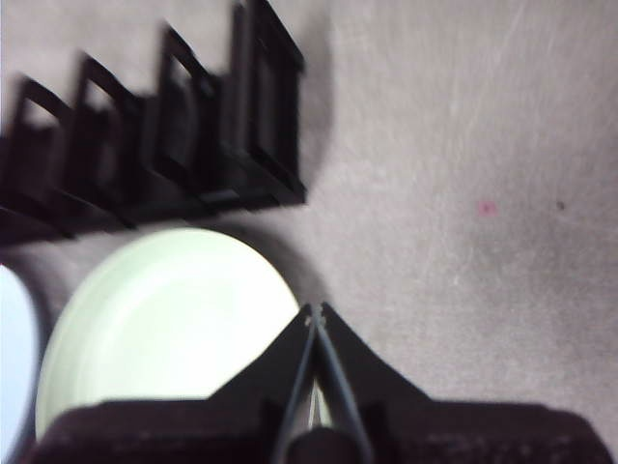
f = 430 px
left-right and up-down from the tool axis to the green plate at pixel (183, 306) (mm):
94 left and 88 down
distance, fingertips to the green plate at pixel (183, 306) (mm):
206
